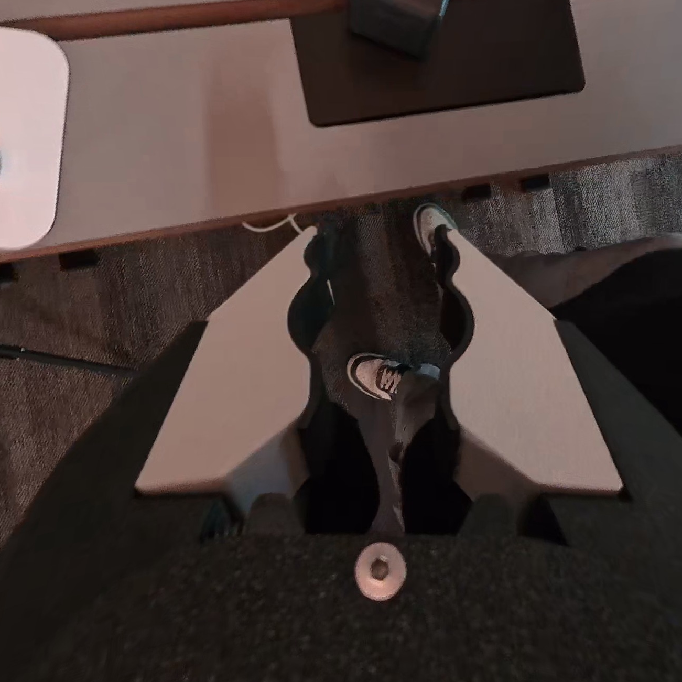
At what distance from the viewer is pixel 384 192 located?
0.35m

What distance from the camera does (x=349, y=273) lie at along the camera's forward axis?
3.723 feet

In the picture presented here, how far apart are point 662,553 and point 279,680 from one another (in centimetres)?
4.9

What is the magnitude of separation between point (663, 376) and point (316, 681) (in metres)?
0.27

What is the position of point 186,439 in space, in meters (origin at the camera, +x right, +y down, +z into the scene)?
(-0.024, 0.015, 0.075)

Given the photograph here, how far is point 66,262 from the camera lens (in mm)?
1096

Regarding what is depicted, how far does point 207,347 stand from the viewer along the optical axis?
9.2cm

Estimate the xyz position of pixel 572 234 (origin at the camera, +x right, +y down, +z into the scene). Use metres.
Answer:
(0.677, -0.317, 1.131)

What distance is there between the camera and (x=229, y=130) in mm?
337

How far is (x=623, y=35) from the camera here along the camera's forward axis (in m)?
0.33

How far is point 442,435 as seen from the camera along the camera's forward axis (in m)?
0.08

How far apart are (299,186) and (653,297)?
0.934ft

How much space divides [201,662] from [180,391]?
0.141 feet

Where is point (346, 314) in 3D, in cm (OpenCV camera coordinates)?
(2.2, -8.4, 115.0)

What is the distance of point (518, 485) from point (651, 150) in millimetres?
437

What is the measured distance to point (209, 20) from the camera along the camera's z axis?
33.2 cm

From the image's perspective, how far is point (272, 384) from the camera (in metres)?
0.08
